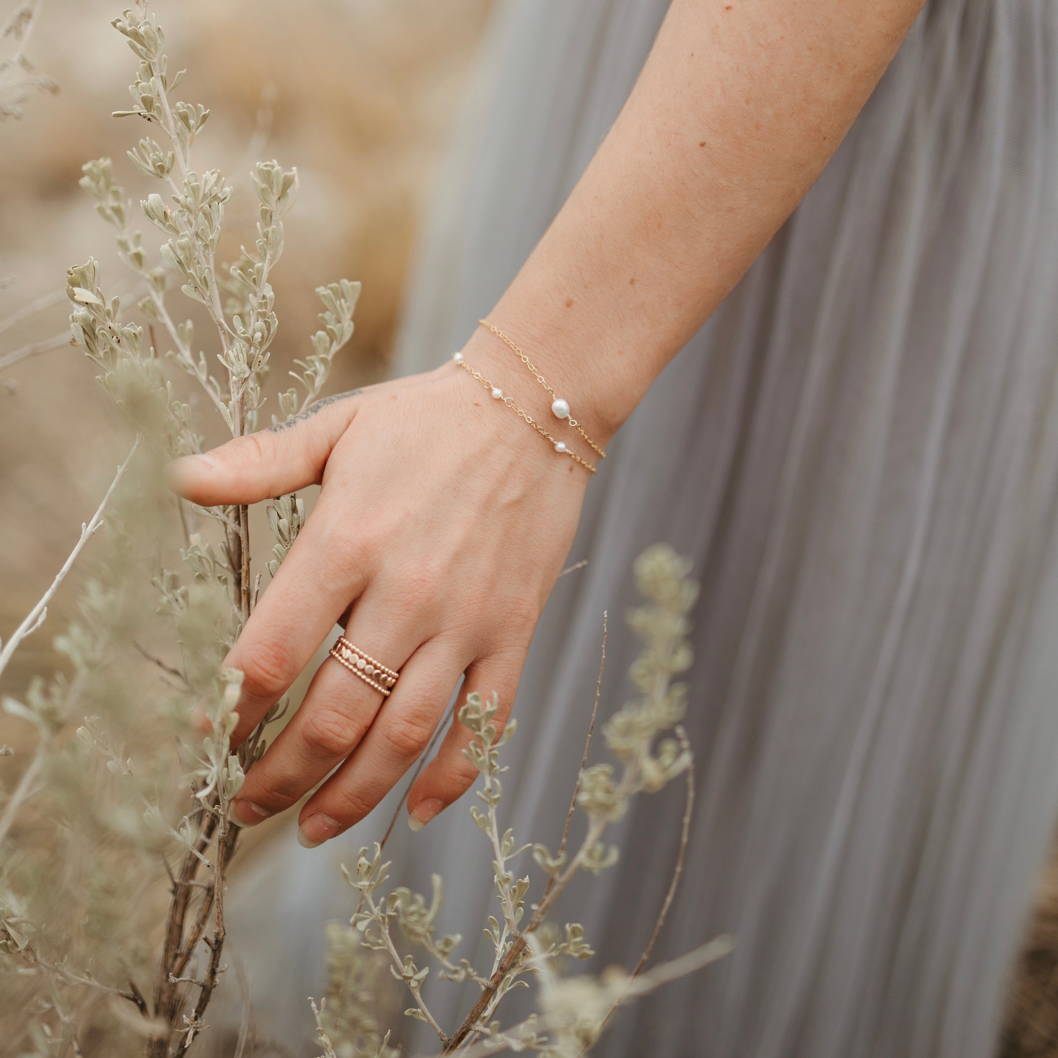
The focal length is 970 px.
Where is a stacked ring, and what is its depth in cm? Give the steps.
Pixel: (364, 665)
Edges: (334, 644), (392, 687)
Size in the image = sqrt((392 - 334)^2 + (687 - 644)^2) = 72 px
Actual size ≈ 2.0 cm
Depth = focal length * actual size / size in the image = 970 * 2.0 / 72 = 26.9 cm
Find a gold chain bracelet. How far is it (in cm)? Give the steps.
Pixel: (518, 410)
Edges: (452, 354), (594, 473)
Size in the image = sqrt((594 - 452)^2 + (473 - 354)^2) = 185 px
Actual size ≈ 5.9 cm
Depth = focal length * actual size / size in the image = 970 * 5.9 / 185 = 30.9 cm
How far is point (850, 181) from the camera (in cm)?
36.6
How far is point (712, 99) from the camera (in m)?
0.281
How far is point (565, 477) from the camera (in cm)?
31.5
